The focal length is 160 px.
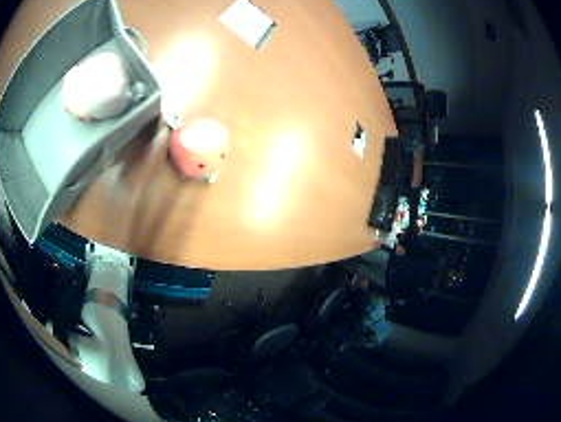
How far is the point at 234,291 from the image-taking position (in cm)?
153.9

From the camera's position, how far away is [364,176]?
3.118ft

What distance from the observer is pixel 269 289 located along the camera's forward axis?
185.6 centimetres

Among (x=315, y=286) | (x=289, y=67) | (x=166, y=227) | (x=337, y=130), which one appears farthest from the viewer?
(x=315, y=286)

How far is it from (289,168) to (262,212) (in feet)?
0.54

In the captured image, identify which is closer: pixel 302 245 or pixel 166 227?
pixel 166 227

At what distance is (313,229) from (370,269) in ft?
4.66

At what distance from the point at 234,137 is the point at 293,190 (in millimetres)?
276

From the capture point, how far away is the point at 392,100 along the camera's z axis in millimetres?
2366

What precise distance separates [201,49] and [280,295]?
231.0cm

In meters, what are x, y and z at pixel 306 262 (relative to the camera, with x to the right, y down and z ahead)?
(0.119, 0.239, 0.762)

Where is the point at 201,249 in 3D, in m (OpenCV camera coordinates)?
(-0.205, 0.111, 0.418)

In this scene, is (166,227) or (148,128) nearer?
(148,128)

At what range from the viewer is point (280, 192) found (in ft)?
1.74

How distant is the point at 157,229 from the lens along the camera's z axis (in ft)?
1.08

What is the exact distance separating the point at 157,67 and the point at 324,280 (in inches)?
119.69

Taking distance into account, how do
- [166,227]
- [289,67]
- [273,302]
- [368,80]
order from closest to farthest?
[166,227] → [289,67] → [368,80] → [273,302]

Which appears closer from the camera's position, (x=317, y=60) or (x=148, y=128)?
(x=148, y=128)

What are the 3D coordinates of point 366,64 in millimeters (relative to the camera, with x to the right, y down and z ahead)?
(607, -922, 726)

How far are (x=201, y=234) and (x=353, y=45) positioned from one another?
1.22 metres

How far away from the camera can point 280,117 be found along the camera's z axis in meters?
0.44

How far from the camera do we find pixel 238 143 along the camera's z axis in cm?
38.6

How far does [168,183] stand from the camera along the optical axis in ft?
1.03
